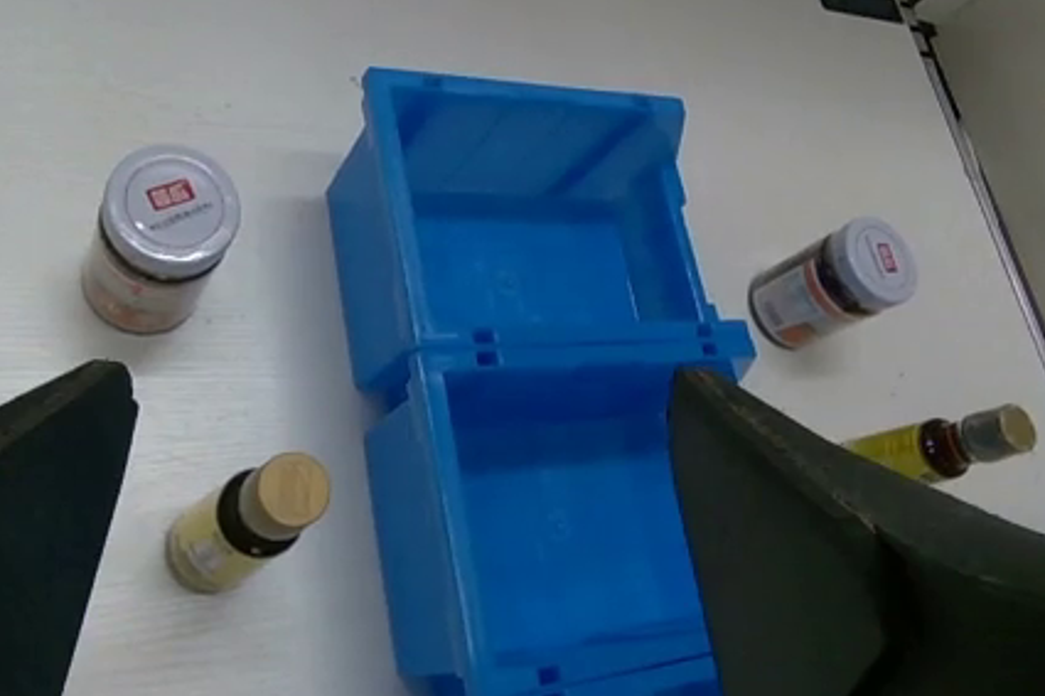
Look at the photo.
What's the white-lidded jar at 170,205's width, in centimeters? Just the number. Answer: 5.8
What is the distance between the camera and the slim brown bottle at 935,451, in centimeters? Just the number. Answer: 55.8
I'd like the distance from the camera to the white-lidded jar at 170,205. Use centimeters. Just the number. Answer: 43.7
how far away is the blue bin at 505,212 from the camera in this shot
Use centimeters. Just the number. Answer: 63.4
